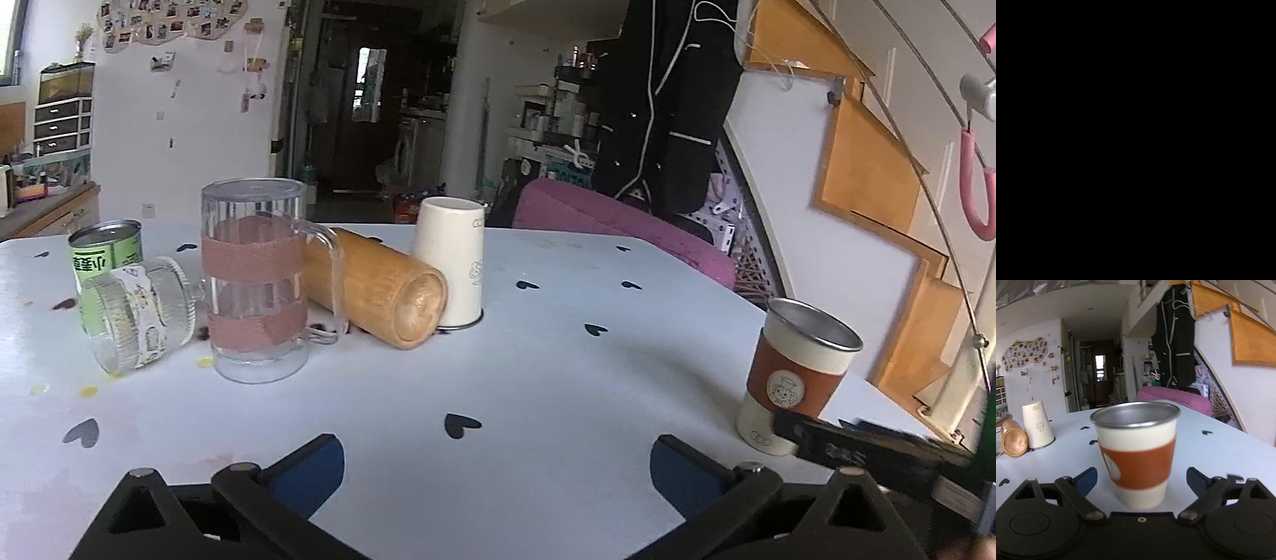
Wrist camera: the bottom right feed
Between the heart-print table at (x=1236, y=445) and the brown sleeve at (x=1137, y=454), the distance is 23.4 centimetres.
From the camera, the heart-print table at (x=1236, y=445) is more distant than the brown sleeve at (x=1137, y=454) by 13.7 centimetres.
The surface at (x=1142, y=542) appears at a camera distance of 4.0 centimetres.
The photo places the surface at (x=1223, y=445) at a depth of 26.7 centimetres.
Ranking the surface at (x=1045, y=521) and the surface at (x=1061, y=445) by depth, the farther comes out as the surface at (x=1061, y=445).
